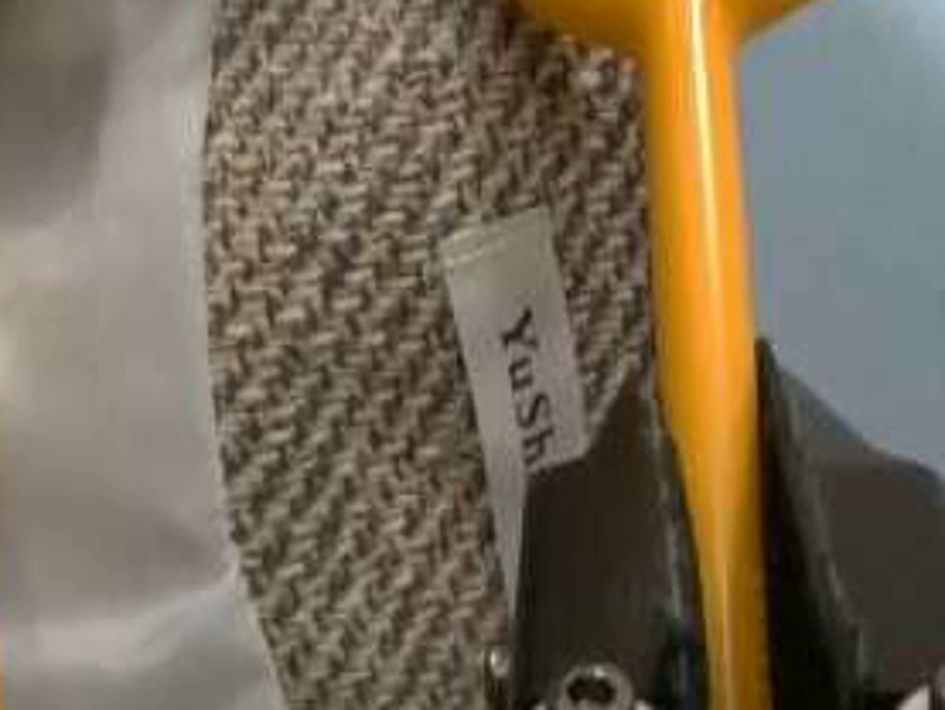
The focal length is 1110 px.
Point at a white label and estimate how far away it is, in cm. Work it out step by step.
Position in the image: (499, 267)
Endpoints: (475, 414), (582, 393)
Apparent size = sqrt((582 - 475)**2 + (414 - 393)**2) = 109 px
True size ~ 1.5 cm
Distance = focal length * true size / apparent size = 1110 * 1.5 / 109 = 15.3 cm
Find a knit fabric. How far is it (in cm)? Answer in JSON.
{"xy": [394, 110], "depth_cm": 15.1}
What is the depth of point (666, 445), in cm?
11.8
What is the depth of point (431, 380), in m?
0.153
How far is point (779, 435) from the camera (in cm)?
11.7
